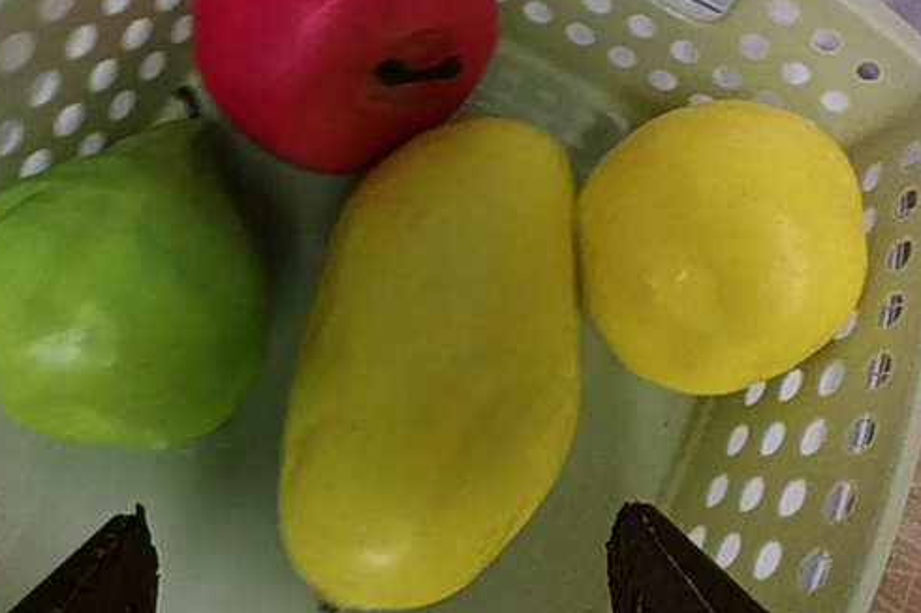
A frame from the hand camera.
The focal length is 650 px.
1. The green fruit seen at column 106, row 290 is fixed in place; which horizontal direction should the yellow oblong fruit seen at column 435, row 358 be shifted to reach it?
left
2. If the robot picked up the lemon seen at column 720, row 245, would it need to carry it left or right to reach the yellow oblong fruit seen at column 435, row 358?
left
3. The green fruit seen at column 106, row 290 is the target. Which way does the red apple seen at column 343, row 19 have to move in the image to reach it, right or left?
left
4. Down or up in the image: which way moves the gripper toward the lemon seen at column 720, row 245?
up
